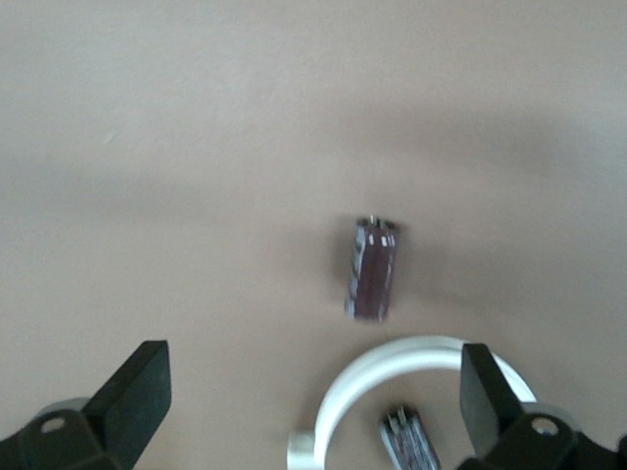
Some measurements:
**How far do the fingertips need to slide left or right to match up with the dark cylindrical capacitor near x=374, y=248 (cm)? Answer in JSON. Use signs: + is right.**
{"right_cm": 2.8}

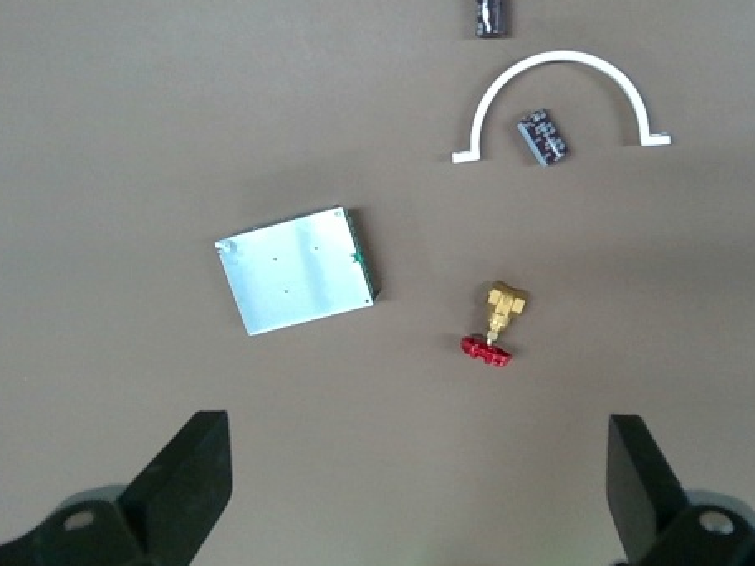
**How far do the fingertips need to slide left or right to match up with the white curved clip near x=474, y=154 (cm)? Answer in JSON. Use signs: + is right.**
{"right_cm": 2.4}

